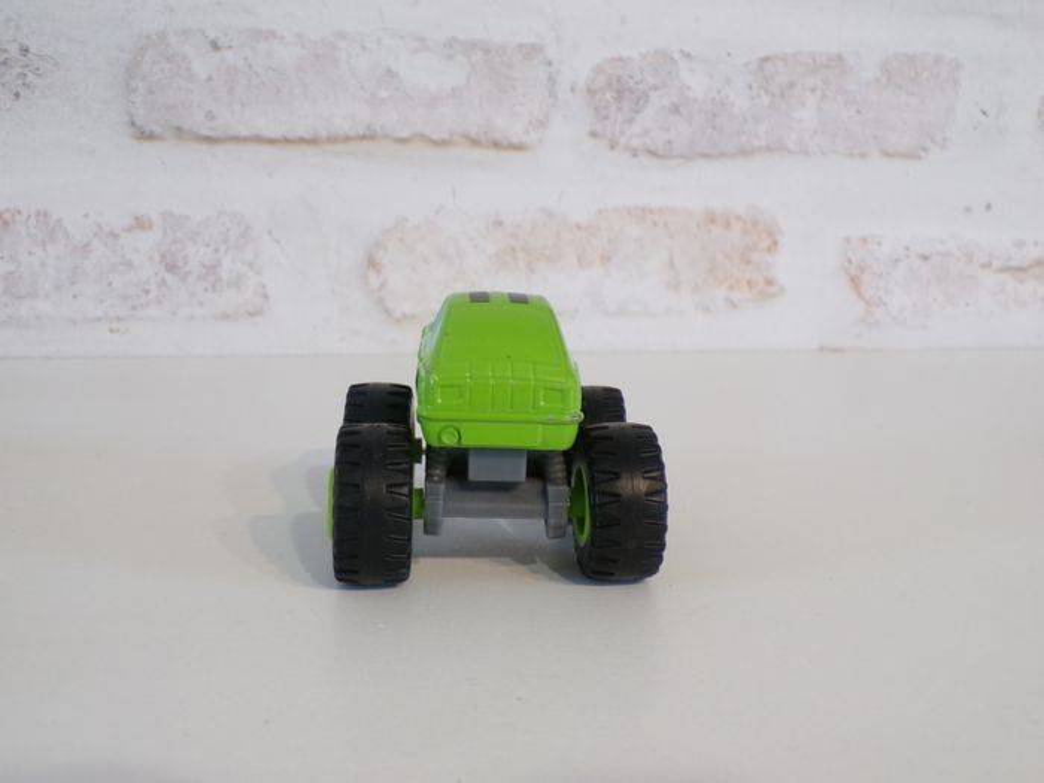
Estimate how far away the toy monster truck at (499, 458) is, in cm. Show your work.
Edge pixels: (329, 477), (666, 477)
Real size ≈ 7.6 cm
Size in the image = 666 - 329 = 337 px
Focal length ≈ 1110 px
Depth = focal length × real size / size in the image = 1110 × 7.6 / 337 = 25.0 cm
